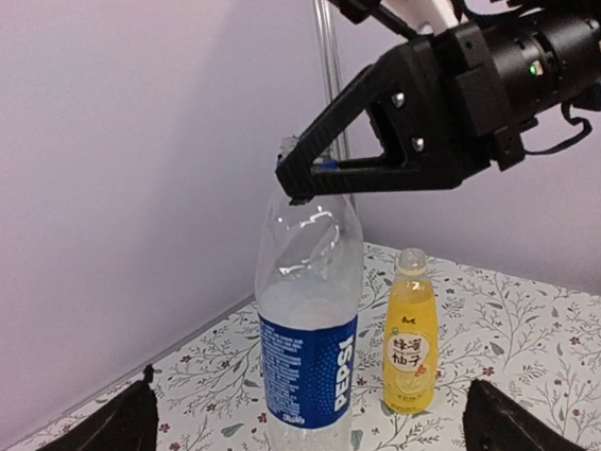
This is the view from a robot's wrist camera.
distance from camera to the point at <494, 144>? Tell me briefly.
Maybe 5.3 inches.
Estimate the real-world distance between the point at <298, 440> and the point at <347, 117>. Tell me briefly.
Just about 7.9 inches.
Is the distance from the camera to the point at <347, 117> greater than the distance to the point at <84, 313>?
no
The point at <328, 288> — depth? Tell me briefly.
The point at <328, 288> sits about 6.9 inches away.
